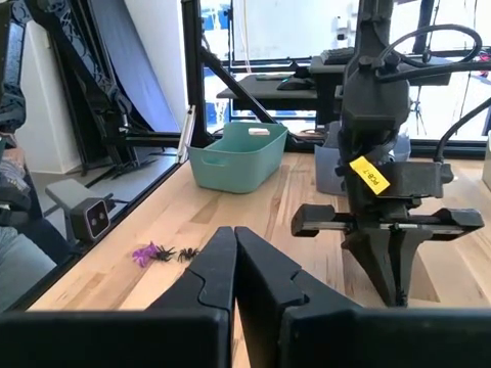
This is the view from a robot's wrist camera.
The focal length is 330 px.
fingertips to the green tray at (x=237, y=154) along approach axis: 42 cm
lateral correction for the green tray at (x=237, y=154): right
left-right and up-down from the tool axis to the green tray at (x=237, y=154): 4 cm right, then 9 cm down
